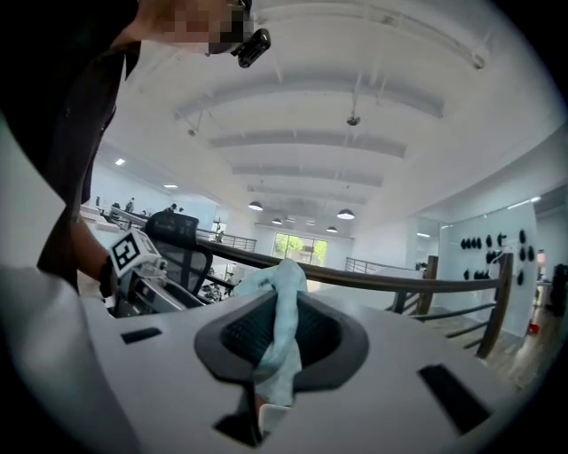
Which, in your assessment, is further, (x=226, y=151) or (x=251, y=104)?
(x=226, y=151)

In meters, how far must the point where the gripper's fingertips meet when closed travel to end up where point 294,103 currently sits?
3.113

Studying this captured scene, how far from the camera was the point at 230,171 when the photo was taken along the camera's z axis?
4.966 m

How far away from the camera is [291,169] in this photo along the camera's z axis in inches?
171.38

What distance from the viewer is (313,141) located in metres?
2.916

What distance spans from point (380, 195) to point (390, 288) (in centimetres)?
455.2

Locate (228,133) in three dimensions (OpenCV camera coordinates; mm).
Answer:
(-1538, -2490, 3094)

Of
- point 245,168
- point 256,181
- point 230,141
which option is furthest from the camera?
point 256,181

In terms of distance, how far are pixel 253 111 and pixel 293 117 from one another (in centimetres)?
89.0

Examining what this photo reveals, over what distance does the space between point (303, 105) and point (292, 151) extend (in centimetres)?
141.0

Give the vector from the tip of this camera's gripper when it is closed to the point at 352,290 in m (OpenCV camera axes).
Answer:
(1.096, 1.011, 1.753)

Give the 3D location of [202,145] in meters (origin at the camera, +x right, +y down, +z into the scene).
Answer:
(-2.628, -2.514, 3.533)

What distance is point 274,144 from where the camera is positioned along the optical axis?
3.172 meters

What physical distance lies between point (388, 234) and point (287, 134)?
3.979m

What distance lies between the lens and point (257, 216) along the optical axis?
6.380 m

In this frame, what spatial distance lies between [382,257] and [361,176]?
264.1 centimetres

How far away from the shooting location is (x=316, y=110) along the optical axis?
2138 millimetres

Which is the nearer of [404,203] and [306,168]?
[404,203]

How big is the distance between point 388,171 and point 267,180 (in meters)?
4.208

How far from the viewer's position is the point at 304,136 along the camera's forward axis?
295.9cm

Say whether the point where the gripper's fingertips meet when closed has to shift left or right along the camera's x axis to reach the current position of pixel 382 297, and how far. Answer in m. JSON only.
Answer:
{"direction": "right", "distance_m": 1.596}

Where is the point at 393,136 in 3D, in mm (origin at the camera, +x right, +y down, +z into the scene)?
(2404, -1917, 2126)

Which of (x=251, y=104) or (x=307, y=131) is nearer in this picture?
(x=251, y=104)

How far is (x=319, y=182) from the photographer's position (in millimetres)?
4577

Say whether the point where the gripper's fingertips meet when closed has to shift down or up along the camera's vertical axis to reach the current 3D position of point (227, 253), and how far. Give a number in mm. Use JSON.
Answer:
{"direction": "down", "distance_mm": 126}

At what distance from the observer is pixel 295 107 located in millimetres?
2173

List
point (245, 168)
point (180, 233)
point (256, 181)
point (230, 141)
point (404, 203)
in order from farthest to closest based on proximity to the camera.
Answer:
point (256, 181)
point (245, 168)
point (230, 141)
point (404, 203)
point (180, 233)
